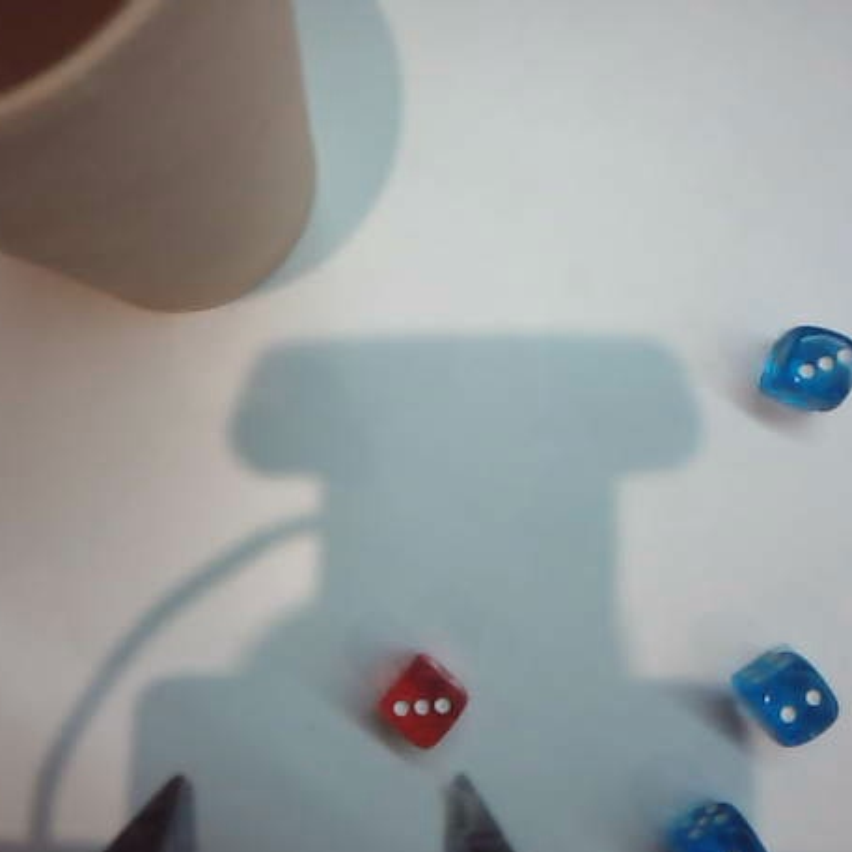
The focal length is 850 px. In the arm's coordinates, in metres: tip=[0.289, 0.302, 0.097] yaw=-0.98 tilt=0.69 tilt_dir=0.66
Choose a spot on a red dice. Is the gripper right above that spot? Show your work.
Red dice: pixel (424, 703)
Where the gripper would land: (372, 691)
Gap right in the image ≈ 0.010 m
Gap up in the image ≈ -0.001 m
Image right, in the arm's axes = (cos(yaw), sin(yaw)) = (cos(-0.98), sin(-0.98)) = (0.557, -0.830)
Image up, in the arm's axes = (-sin(yaw), cos(yaw)) = (0.830, 0.557)
Move = gap right × image right + gap up × image up = 0.010 × (0.557, -0.830) + (-0.001) × (0.830, 0.557) = (0.005, -0.009) m
Target = tip + move = (0.289, 0.302) + (0.005, -0.009) = (0.294, 0.293) m
Length of the move = √(0.005² + (-0.009)²) = 0.010 m
Lined up (within 0.02 m)? 0.010 < 0.02, so yes
